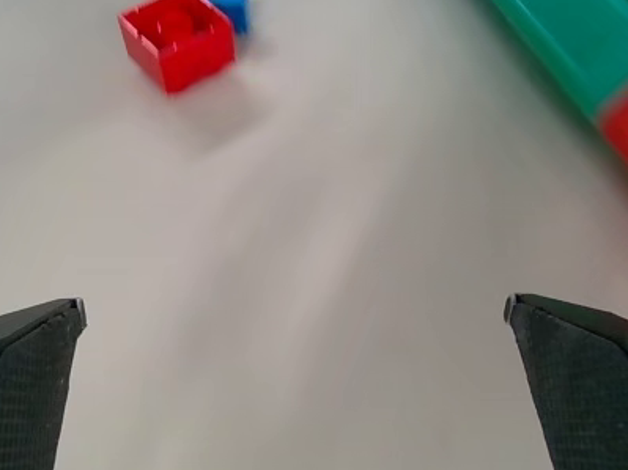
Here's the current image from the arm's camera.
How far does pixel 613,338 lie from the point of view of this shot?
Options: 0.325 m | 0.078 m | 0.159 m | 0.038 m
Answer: 0.078 m
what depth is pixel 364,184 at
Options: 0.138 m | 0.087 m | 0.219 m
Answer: 0.219 m
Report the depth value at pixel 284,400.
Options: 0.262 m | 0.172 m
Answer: 0.172 m
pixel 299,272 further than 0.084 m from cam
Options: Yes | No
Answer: Yes
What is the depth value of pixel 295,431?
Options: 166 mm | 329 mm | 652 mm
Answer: 166 mm
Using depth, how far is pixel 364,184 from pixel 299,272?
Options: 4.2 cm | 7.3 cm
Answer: 4.2 cm
